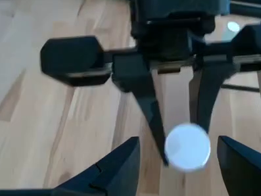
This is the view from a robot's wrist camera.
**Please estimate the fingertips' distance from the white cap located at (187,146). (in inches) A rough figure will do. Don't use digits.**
One inch.

